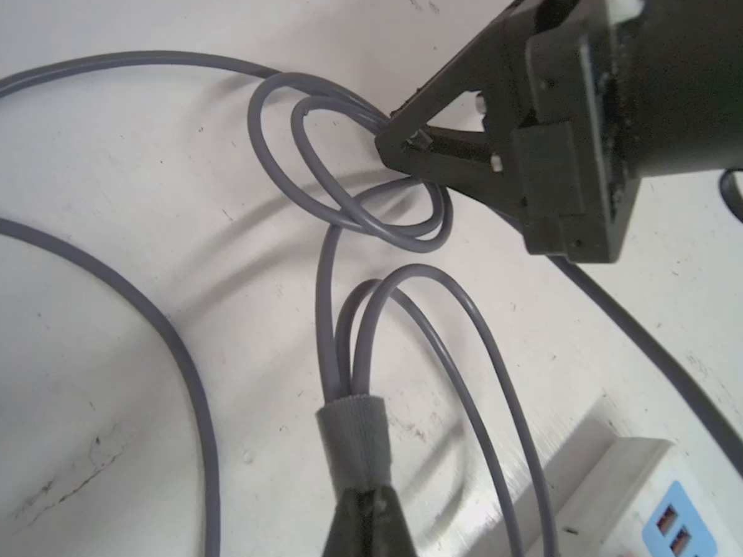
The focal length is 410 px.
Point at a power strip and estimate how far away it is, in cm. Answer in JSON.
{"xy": [643, 528], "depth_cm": 17.0}
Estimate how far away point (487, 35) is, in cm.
12.7
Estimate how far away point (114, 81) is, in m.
0.182
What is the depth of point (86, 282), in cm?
15.5
